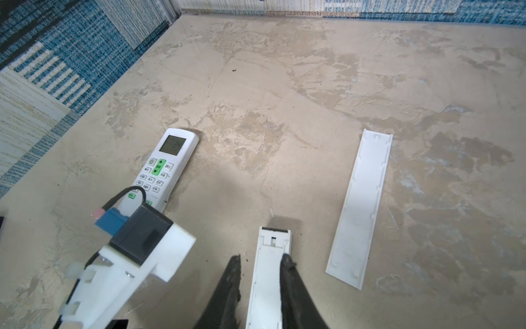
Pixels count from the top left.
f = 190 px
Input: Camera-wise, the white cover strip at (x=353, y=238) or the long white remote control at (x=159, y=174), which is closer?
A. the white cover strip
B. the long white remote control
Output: A. the white cover strip
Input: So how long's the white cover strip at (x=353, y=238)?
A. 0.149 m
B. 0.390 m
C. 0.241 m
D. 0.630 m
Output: A. 0.149 m
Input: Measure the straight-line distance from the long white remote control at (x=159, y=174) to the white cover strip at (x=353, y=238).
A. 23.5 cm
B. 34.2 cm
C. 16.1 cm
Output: A. 23.5 cm
